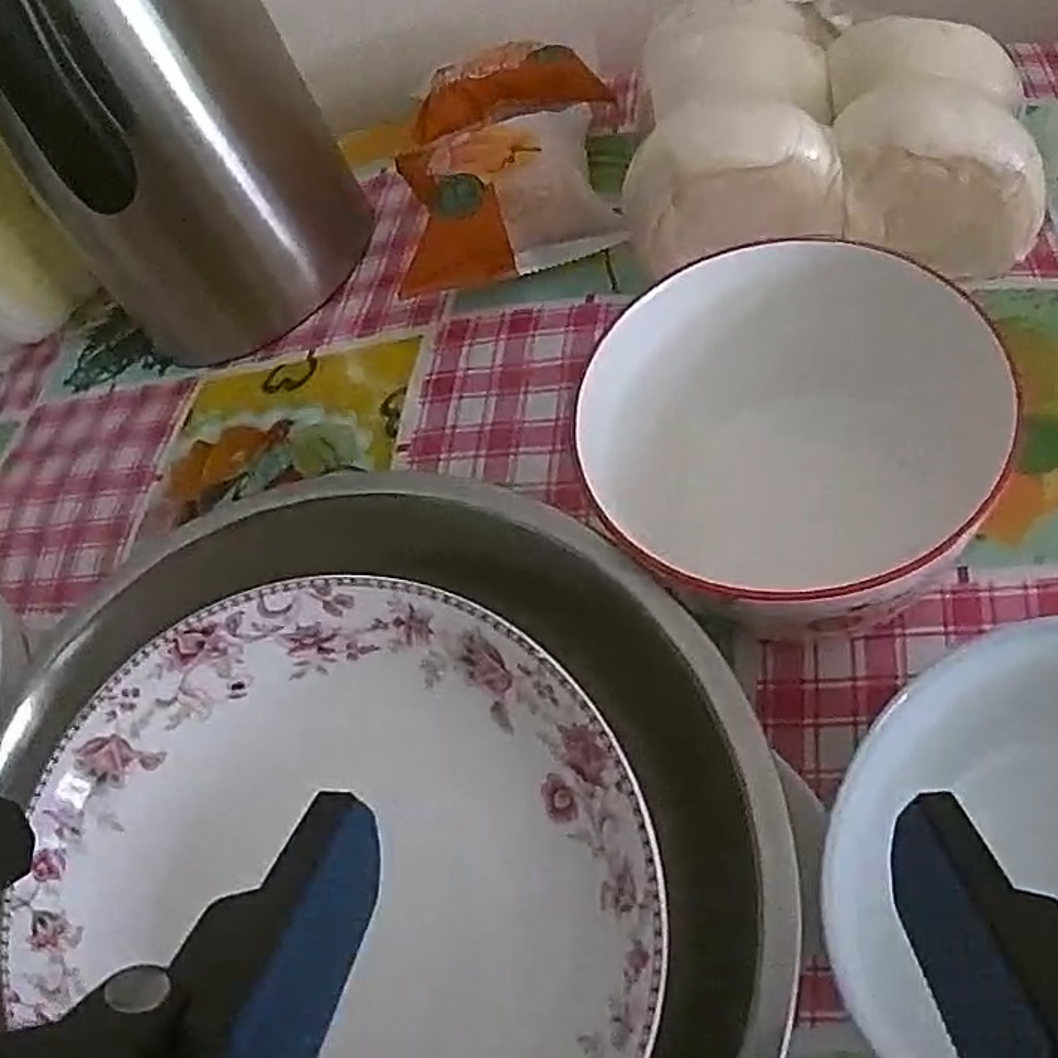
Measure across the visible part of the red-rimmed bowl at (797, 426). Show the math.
Actual span ≈ 11.3 cm
Opposite edges: (583, 478), (1017, 383)
Span in pixels = √((1017 − 583)² + (478 − 383)²) = 444 px
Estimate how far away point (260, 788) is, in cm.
23.3
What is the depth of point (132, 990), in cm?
6.9
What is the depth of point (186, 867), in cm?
22.4
